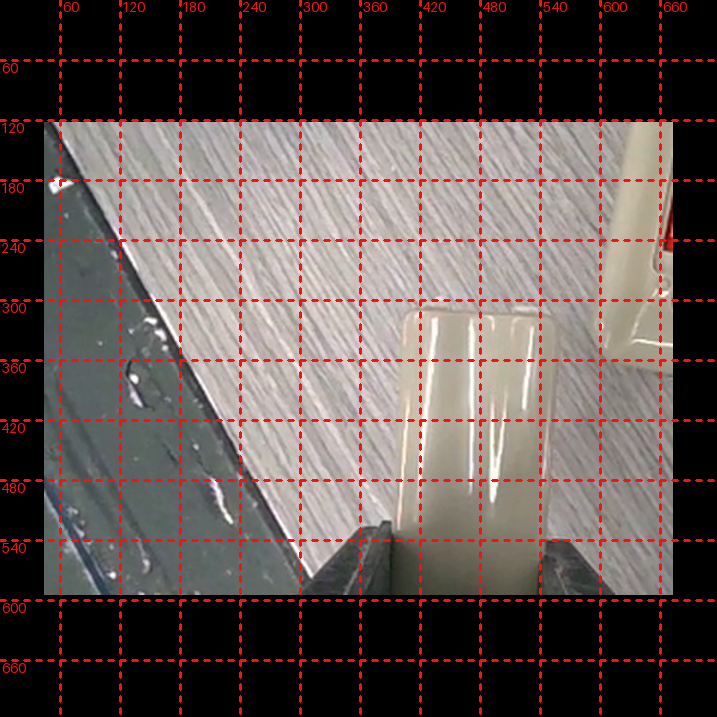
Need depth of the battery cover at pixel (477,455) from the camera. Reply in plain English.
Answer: The estimated depth of the battery cover at pixel (477,455) from the camera is 130 mm.
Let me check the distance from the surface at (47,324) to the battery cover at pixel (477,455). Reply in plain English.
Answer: Between the surface at (47,324) and the battery cover at pixel (477,455), the distance is 195 mm.
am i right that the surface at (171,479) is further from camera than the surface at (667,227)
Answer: yes
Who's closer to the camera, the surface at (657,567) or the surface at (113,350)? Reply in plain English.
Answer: Comparing how far the surface at (657,567) and the surface at (113,350) are from the camera, the nearer is the surface at (657,567).
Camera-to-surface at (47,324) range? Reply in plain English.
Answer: The distance between the lens and the surface at (47,324) is 287 mm.
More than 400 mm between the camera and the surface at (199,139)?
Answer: no
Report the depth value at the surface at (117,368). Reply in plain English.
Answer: The surface at (117,368) appears at a camera distance of 277 mm.
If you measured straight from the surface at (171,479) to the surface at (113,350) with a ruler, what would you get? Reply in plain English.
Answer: Going straight from the surface at (171,479) to the surface at (113,350) covers 43 mm.
